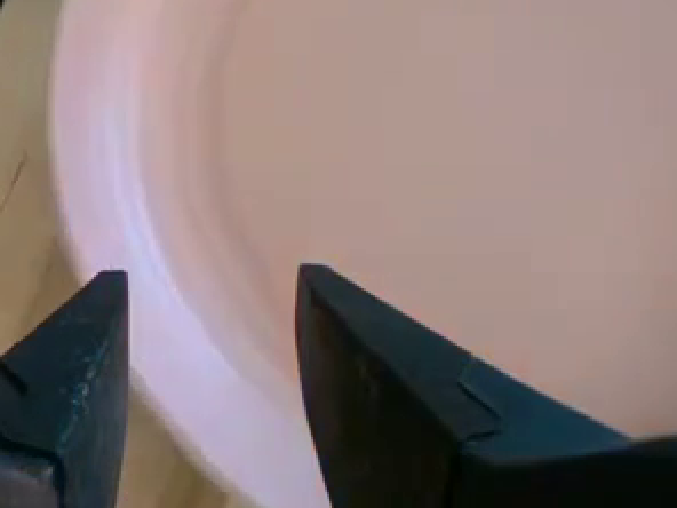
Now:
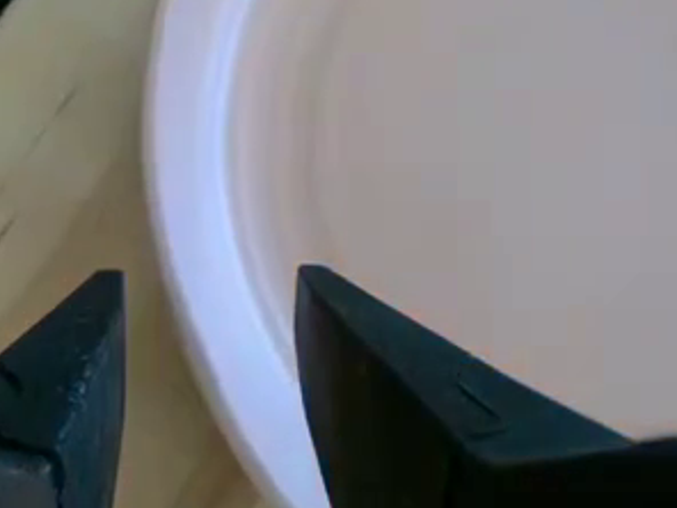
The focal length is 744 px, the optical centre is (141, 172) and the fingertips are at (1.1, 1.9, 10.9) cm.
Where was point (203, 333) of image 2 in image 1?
[141, 367]
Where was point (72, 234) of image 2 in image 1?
[42, 283]
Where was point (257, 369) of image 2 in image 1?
[215, 390]
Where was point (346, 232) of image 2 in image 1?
[273, 251]
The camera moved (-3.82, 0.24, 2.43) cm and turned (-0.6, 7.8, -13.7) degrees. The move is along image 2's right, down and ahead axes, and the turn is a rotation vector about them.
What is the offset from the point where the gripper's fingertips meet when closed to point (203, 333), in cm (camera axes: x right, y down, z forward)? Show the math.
Match in image 1: (141, 367)
Lens distortion: small
Without the rotation = (141, 367) rotated by (0.6, -7.8, 13.7) degrees = (-6, 344)
Parallax in x = -6 - 203 = -209 px
Pixels from centre = -6 - 141 = -147 px
Depth = (focal length * move right - pixels from centre * move ahead) / parallax = (744 * (-3.82) - (-147) * 2.43) / (-209) = (-2842.08 - (-357.21)) / (-209) = -2484.87 / (-209) = 11.9 cm
Right of the camera = (x - centre x) * depth / focal length = (203 - 141) * 11.9 / 744 = 1.0 cm
Down from the camera = (y - centre y) * depth / focal length = (333 - 172) * 11.9 / 744 = 2.6 cm
From the fingertips = (right, down, depth) - fingertips = (1.0, 2.6, 11.9) - (1.1, 1.9, 10.9) = (-0.1, 0.7, 1.0) cm
Between the fingers? maybe
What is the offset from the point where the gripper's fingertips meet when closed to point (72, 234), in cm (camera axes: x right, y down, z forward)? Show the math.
Match in image 1: (42, 283)
Lens distortion: small
Without the rotation = (42, 283) rotated by (0.6, -7.8, 13.7) degrees = (-86, 239)
Parallax in x = -86 - 72 = -158 px
Pixels from centre = -86 - 141 = -227 px
Depth = (focal length * move right - pixels from centre * move ahead) / parallax = (744 * (-3.82) - (-227) * 2.43) / (-158) = (-2842.08 - (-551.61)) / (-158) = -2290.47 / (-158) = 14.5 cm
Right of the camera = (x - centre x) * depth / focal length = (72 - 141) * 14.5 / 744 = -1.3 cm
Down from the camera = (y - centre y) * depth / focal length = (234 - 172) * 14.5 / 744 = 1.2 cm
From the fingertips = (right, down, depth) - fingertips = (-1.3, 1.2, 14.5) - (1.1, 1.9, 10.9) = (-2.4, -0.7, 3.6) cm
Between the fingers? no
